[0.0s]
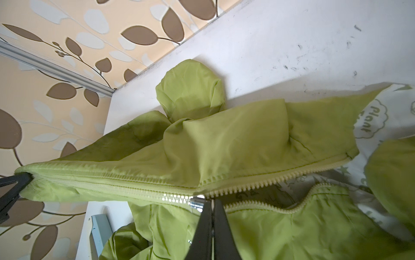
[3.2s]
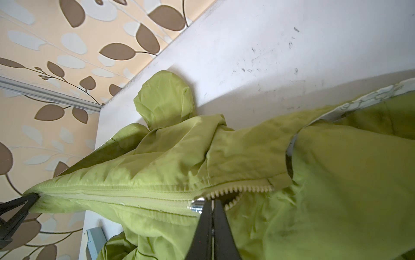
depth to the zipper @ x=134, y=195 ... 152 mm
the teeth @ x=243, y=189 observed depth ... 108 mm
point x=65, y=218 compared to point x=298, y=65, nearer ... point x=298, y=65
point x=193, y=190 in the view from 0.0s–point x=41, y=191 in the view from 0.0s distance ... 337 mm
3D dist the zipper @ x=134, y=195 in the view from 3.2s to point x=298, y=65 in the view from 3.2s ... 270 mm
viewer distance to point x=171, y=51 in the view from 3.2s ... 450 mm
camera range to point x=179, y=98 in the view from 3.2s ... 350 mm
